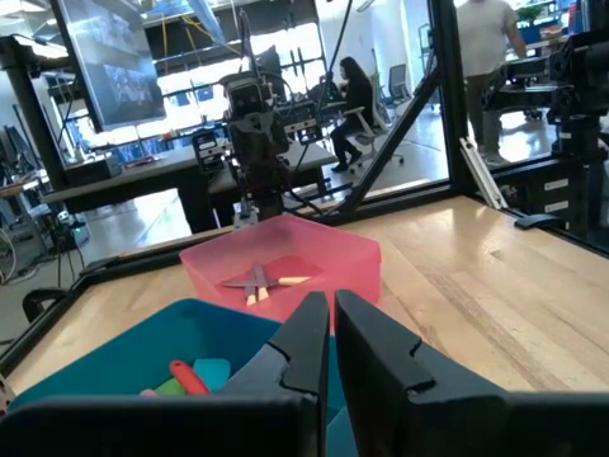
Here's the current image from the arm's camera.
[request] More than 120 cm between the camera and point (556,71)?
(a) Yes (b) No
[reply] b
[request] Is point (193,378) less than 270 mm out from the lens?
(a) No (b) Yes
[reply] a
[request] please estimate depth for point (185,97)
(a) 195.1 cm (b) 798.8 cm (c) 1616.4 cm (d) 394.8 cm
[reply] d
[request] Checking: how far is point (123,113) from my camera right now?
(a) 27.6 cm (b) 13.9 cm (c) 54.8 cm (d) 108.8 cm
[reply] d
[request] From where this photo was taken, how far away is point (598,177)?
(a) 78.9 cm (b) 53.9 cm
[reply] a
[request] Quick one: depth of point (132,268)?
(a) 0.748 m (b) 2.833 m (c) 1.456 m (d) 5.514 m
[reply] a
